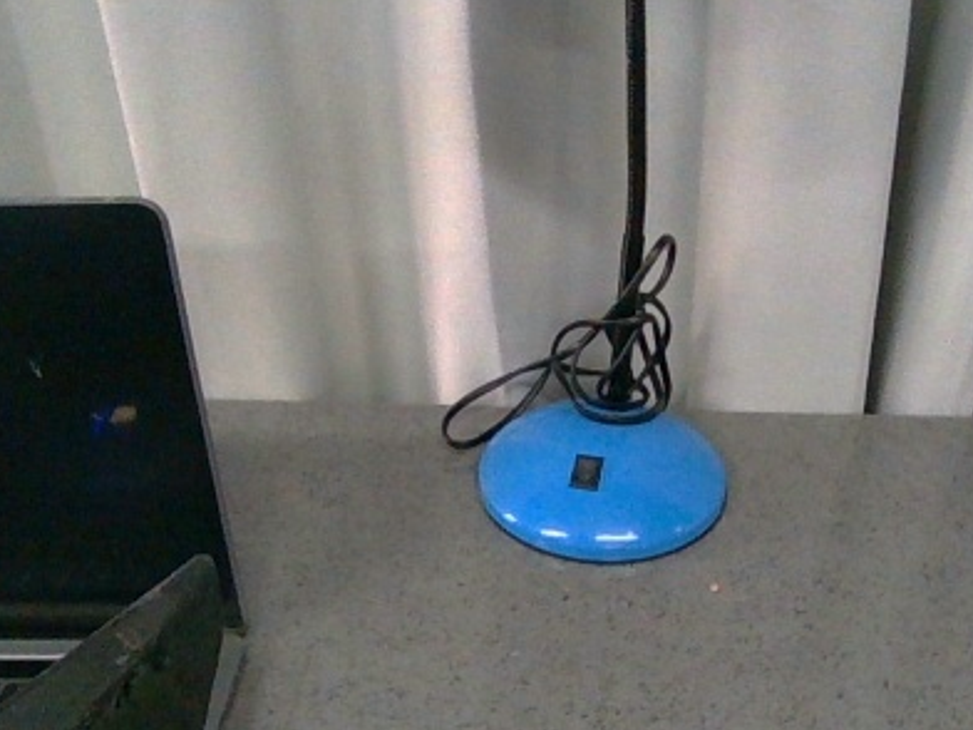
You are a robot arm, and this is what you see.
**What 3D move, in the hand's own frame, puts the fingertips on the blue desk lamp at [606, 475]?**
3.2 centimetres to the right, 24.4 centimetres down and 34.9 centimetres forward

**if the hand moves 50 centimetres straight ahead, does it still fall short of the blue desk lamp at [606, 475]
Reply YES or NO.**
NO

